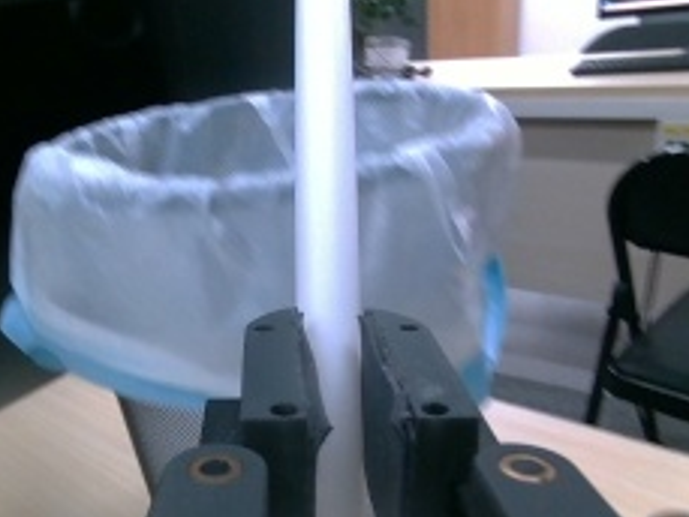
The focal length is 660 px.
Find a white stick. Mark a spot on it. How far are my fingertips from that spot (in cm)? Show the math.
Where the fingertips would meet: pixel (324, 362), depth ≈ 11.2 cm
White stick: pixel (323, 49), depth ≈ 14.1 cm
Forward = object depth − fingertip depth = 14.1 − 11.2 = 2.9 cm
Right of the fingertips ≈ 0.2 cm
Down from the fingertips ≈ -6.6 cm
Total distance = √(forward² + right² + down²) = √(2.9² + 0.2² + (-6.6)²) = 7.2 cm
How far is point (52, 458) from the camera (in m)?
0.562
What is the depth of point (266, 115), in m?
0.431
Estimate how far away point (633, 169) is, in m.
0.847
